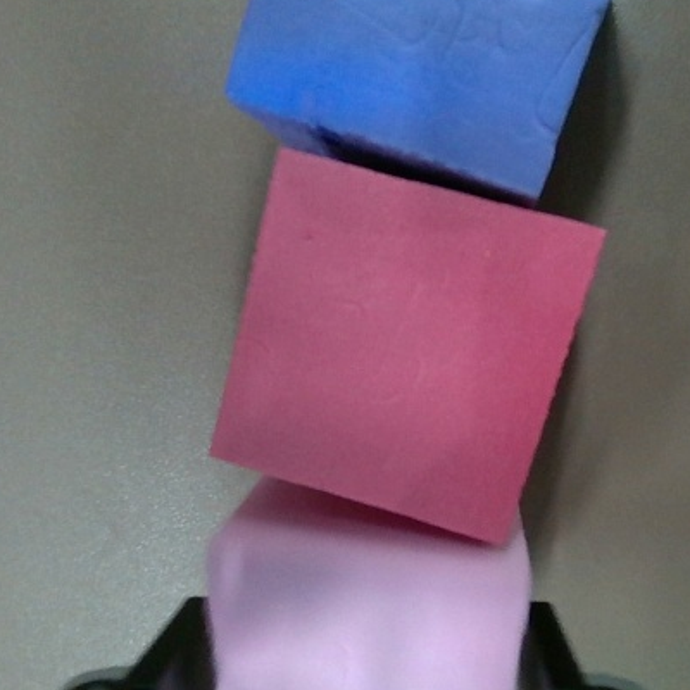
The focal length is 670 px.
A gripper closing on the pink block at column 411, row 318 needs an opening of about 0.058 metres.
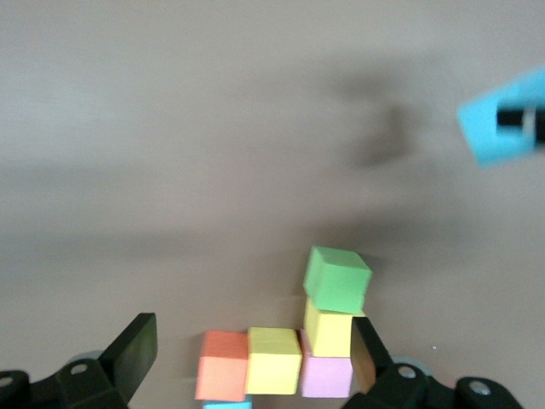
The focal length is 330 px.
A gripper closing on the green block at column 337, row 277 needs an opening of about 0.083 metres.
